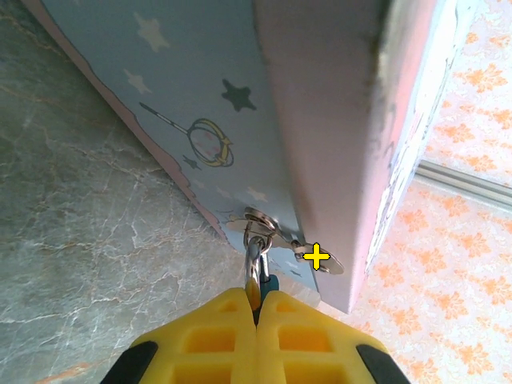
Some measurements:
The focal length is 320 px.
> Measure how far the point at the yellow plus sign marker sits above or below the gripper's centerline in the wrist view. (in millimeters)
12 mm up
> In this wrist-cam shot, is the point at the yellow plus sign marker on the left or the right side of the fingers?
right
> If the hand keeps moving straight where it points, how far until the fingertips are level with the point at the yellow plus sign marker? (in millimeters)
11 mm
